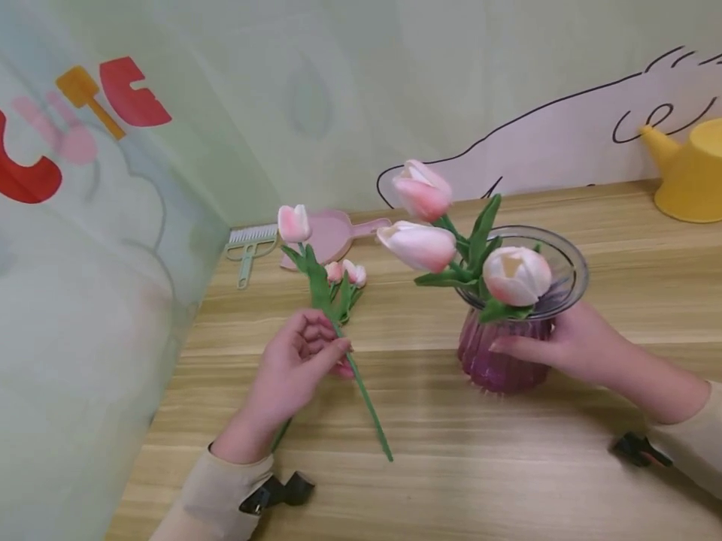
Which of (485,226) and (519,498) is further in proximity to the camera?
(519,498)

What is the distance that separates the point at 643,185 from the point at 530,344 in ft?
1.465

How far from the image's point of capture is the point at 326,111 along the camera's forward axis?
0.533 m

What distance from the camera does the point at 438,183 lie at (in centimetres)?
24.3

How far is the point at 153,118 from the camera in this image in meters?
0.535

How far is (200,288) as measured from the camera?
2.049 feet

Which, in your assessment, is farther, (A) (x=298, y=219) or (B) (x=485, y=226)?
(A) (x=298, y=219)

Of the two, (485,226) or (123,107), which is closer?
(485,226)

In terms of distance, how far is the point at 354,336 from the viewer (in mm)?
522

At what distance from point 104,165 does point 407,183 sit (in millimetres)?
428

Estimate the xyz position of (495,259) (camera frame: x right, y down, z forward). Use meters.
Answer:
(0.066, -0.006, 0.180)

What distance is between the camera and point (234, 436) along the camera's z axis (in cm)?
34.9

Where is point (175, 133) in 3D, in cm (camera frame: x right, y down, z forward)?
(-28.1, -23.2, 55.9)

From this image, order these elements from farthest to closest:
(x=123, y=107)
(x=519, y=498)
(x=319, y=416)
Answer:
1. (x=123, y=107)
2. (x=319, y=416)
3. (x=519, y=498)

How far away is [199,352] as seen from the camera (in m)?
0.568

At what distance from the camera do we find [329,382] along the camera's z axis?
482 mm

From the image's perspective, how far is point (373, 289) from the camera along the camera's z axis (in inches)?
22.49

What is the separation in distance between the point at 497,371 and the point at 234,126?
0.533m

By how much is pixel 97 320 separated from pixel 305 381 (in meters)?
0.265

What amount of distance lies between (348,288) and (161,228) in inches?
11.50

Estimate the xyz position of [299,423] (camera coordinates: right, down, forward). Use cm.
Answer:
(-7.8, 21.4, 46.2)

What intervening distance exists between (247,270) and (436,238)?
1.652ft

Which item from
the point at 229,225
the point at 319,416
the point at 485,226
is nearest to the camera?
the point at 485,226
